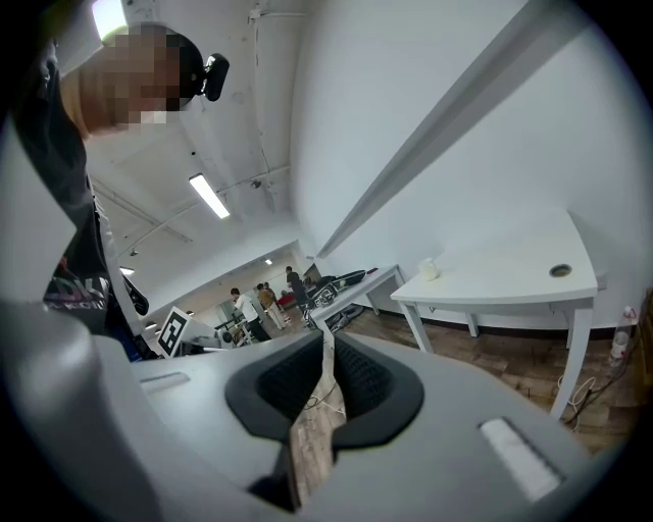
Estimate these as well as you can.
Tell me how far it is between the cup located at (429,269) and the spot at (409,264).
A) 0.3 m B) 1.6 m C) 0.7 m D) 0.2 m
C
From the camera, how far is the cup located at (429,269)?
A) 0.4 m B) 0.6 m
B
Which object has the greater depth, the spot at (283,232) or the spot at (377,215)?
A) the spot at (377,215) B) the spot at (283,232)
B
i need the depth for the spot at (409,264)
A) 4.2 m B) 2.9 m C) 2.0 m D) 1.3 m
D
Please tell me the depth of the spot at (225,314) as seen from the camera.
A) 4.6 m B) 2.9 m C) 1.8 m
A
